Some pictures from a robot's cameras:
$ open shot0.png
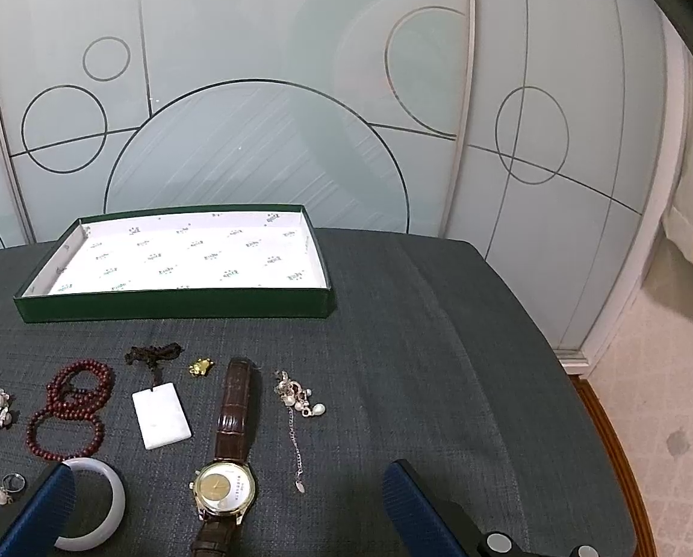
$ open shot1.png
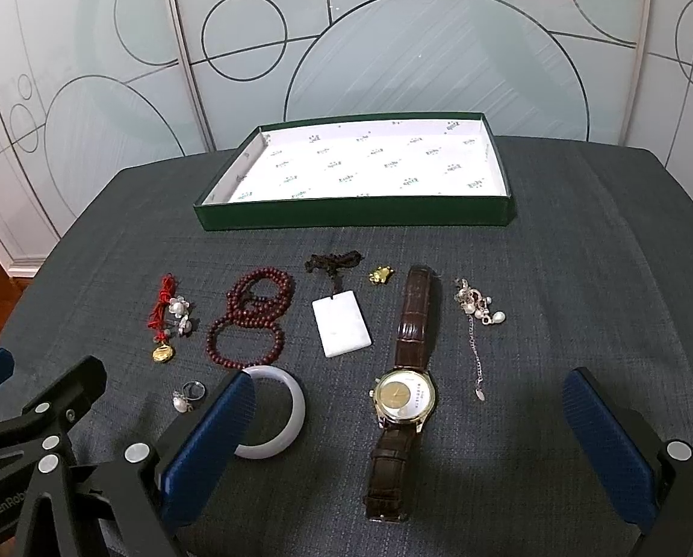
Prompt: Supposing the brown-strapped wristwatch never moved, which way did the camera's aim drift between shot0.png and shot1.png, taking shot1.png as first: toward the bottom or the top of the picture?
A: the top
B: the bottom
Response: A

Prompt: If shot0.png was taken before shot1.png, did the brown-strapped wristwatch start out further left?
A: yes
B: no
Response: A

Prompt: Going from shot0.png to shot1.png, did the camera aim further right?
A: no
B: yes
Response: A

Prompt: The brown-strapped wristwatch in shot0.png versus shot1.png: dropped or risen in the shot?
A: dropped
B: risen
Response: A

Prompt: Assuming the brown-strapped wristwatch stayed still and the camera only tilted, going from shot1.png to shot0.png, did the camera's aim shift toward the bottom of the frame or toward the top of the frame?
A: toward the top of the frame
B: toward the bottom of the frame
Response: A

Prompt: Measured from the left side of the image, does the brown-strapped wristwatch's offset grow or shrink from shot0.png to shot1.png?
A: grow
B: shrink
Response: A

